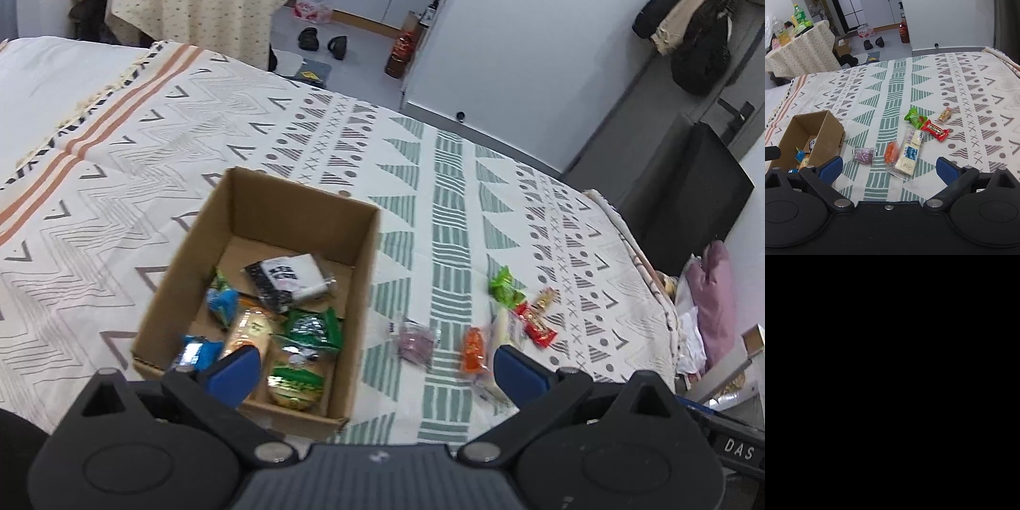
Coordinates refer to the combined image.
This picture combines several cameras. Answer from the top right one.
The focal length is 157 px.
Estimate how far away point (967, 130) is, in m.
0.356
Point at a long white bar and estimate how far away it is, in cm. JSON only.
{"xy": [909, 152], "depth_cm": 32.9}
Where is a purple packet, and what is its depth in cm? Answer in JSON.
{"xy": [863, 155], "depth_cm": 35.8}
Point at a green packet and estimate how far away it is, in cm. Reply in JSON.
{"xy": [914, 116], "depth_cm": 39.8}
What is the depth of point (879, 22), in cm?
240.1
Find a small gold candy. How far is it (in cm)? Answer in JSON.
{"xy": [946, 114], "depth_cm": 39.1}
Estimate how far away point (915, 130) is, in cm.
36.5
